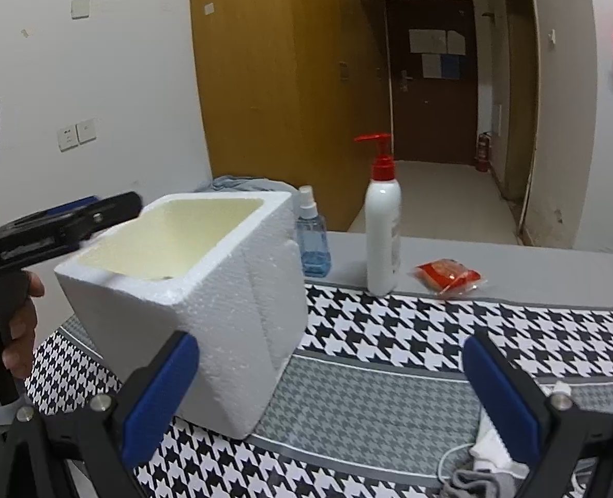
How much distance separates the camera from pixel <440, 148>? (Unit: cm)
346.4 cm
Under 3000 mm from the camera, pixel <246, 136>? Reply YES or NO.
YES
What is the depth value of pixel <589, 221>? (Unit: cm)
92.8 cm
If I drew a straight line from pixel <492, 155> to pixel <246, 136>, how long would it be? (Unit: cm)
281.7 cm
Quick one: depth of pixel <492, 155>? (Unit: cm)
298.4 cm
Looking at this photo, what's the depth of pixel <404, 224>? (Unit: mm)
2244 mm
